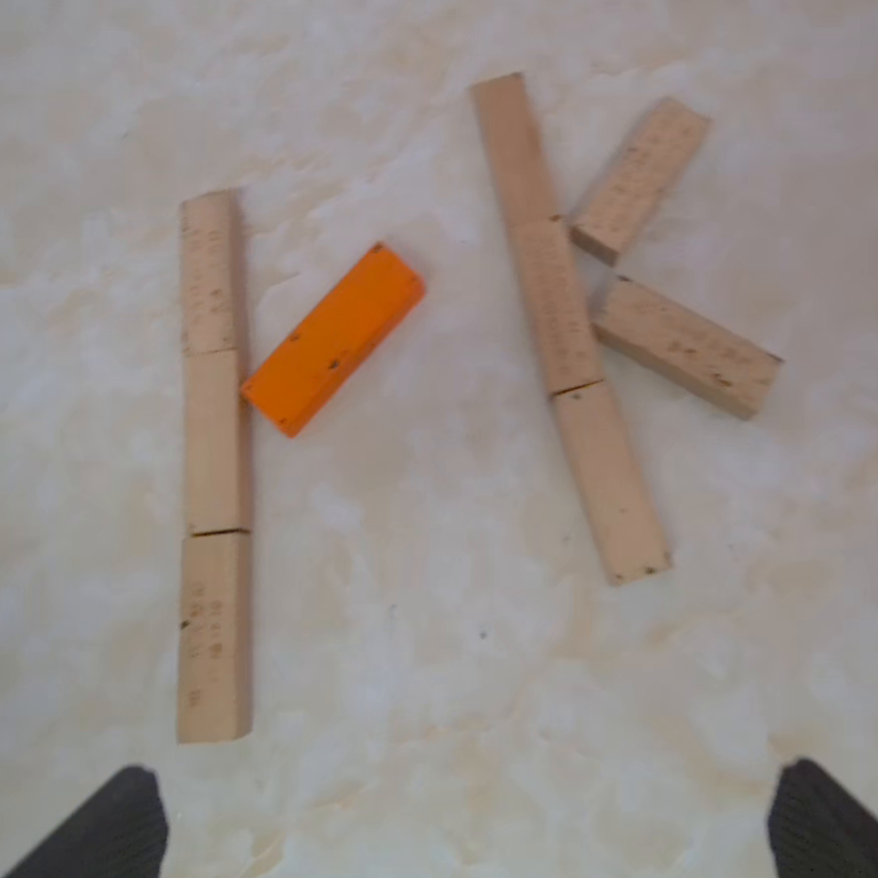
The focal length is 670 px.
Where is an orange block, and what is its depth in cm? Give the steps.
Position in the image: (333, 339)
Edge pixels: (264, 416), (406, 262)
Size in the image = √((406 − 264)² + (416 − 262)²) = 209 px
True size ≈ 9.0 cm
Distance from the camera = focal length × true size ÷ size in the image = 670 × 9.0 ÷ 209 = 28.9 cm
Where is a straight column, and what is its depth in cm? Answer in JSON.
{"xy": [214, 464], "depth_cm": 28.8}
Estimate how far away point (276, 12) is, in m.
0.365
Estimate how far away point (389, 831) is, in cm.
26.0
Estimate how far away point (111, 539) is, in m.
0.300
